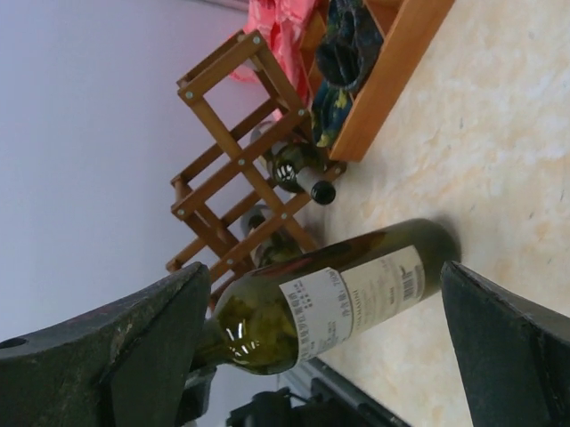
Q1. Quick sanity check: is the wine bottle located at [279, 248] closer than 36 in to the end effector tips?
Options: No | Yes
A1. Yes

